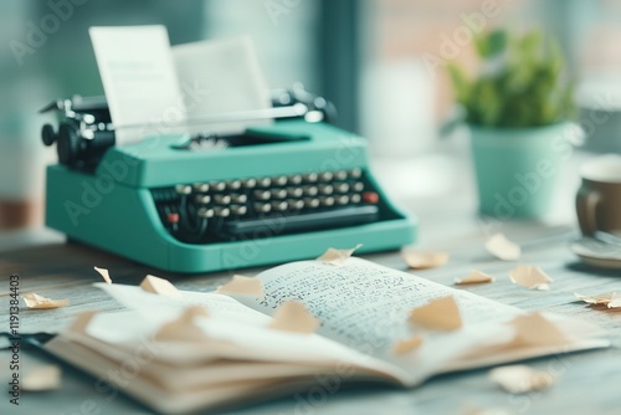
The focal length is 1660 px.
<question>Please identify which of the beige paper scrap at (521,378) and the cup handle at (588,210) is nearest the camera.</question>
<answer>beige paper scrap</answer>
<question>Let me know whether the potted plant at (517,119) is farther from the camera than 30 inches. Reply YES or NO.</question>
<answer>YES</answer>
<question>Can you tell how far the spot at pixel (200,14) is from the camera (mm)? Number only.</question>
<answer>2090</answer>
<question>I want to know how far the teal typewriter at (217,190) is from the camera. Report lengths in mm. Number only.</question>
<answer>1543</answer>
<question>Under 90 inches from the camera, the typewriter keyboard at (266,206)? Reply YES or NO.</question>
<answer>YES</answer>
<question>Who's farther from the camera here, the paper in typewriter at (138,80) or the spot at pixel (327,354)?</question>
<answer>paper in typewriter at (138,80)</answer>
